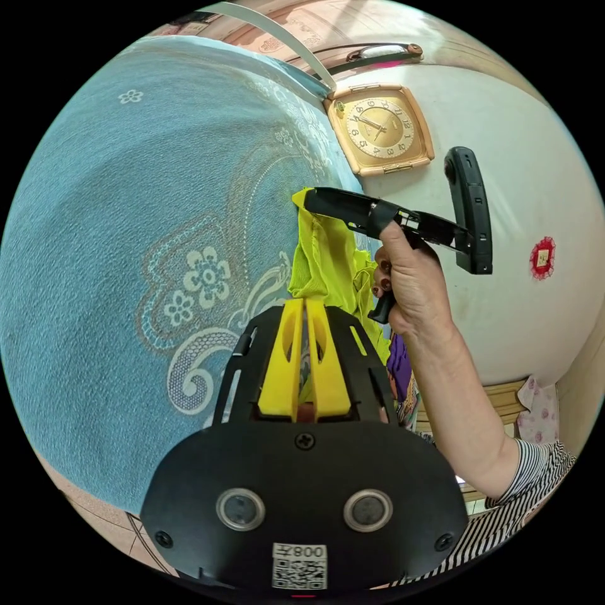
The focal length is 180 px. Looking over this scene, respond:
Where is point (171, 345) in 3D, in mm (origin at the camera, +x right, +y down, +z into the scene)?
(-95, 26, 103)

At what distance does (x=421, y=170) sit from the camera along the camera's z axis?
0.611 m

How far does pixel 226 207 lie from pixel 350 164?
31.94 inches

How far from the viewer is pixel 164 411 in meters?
0.089

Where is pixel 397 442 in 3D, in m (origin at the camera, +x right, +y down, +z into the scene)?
(0.031, 0.045, 0.045)

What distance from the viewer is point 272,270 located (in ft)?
0.661

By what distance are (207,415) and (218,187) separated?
0.676 feet

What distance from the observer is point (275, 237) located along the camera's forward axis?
0.684 feet

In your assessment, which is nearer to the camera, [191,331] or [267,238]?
[191,331]

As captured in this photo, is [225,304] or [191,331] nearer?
[191,331]

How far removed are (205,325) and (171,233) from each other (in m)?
0.076

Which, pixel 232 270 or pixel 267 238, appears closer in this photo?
pixel 232 270

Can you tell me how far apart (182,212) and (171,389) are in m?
0.134

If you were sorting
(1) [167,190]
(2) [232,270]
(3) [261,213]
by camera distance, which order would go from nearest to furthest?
1. (1) [167,190]
2. (2) [232,270]
3. (3) [261,213]

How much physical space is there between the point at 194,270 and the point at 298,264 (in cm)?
14.6

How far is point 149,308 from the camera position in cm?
9.1

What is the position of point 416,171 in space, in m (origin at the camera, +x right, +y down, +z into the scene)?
(0.566, -0.695, 0.626)

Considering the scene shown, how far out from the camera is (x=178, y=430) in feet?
0.308

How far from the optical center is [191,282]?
119mm

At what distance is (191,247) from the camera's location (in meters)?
0.117

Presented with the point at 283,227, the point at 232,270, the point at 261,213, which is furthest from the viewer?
the point at 283,227

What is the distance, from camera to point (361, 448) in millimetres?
45

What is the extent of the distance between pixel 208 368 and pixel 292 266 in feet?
0.534
